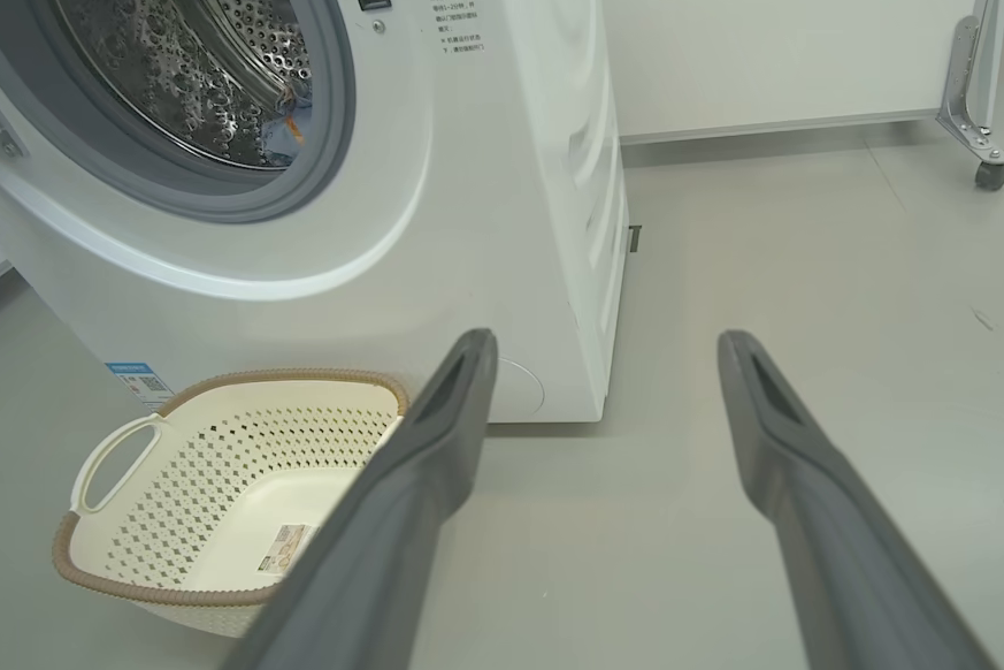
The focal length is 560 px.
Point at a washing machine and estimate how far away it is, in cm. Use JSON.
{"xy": [178, 29], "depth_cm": 70.8}
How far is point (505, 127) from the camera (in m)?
0.414
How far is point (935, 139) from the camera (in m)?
1.070
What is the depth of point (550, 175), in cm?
44.8
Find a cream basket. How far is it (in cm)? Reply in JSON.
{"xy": [189, 541], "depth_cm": 58.1}
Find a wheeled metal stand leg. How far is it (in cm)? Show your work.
Pixel: (976, 136)
Endpoints: (952, 45), (985, 188)
Span in pixels = sqrt((985 - 952)^2 + (188 - 45)^2) = 147 px
Actual span ≈ 25.0 cm
Depth = focal length * actual span / span in pixels = 560 * 25.0 / 147 = 95.2 cm
